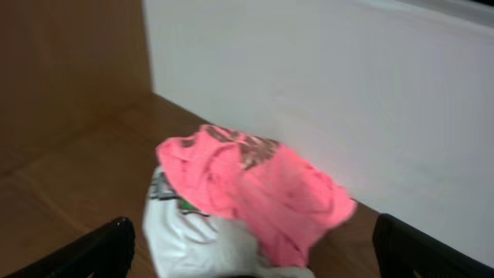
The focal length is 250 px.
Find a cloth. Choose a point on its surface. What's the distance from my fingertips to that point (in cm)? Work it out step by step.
Where the fingertips would meet: pixel (246, 228), depth ≈ 9.5 cm
Cloth: pixel (235, 172), depth ≈ 46.7 cm
Forward = object depth − fingertip depth = 46.7 − 9.5 = 37.2 cm
Right of the fingertips ≈ -2.4 cm
Down from the fingertips ≈ 2.8 cm
Distance = √(forward² + right² + down²) = √(37.2² + (-2.4)² + 2.8²) = 37.4 cm
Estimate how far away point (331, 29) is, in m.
0.385
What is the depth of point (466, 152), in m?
0.377
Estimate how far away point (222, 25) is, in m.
0.478
